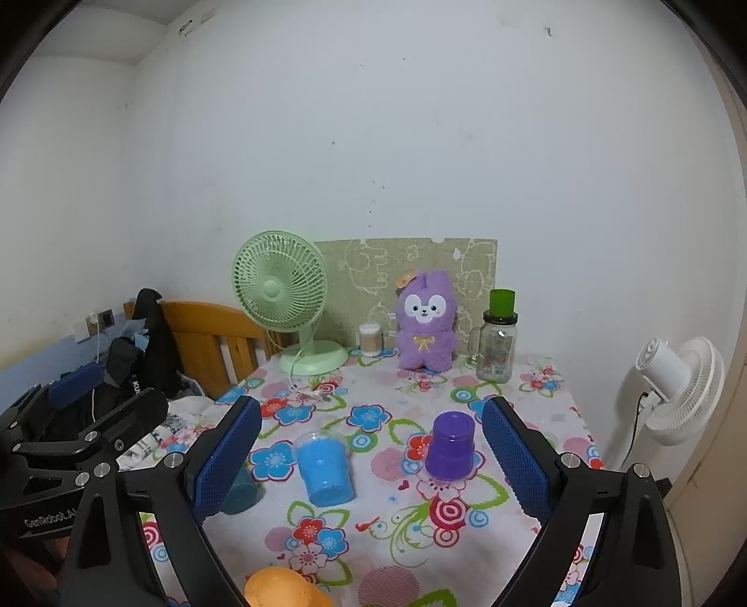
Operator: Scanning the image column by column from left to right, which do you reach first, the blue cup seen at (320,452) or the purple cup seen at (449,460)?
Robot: The blue cup
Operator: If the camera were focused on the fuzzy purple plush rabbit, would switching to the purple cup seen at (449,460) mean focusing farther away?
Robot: No
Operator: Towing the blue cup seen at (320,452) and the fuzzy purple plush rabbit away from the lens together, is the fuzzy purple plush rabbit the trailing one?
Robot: No
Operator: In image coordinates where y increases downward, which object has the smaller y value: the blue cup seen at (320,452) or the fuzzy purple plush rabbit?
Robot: The fuzzy purple plush rabbit
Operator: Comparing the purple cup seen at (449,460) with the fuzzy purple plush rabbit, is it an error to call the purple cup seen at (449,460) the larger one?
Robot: Yes
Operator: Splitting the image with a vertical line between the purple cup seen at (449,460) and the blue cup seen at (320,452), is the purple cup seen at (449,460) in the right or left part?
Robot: Right
